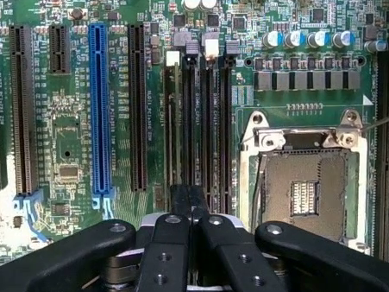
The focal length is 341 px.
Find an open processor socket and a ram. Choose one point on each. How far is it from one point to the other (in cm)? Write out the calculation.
Open processor socket: at (305, 187), depth ≈ 19.7 cm
Ram: at (172, 123), depth ≈ 19.0 cm
Difference in the image plane ≈ 8.6 cm
Depth difference = 19.7 - 19.0 = 0.7 cm
Distance = √(difference in the image plane² + depth difference²) = √(8.6² + 0.7²) = 8.6 cm
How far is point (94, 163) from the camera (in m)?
0.184
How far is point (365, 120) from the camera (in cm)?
19.9
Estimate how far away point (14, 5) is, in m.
0.183
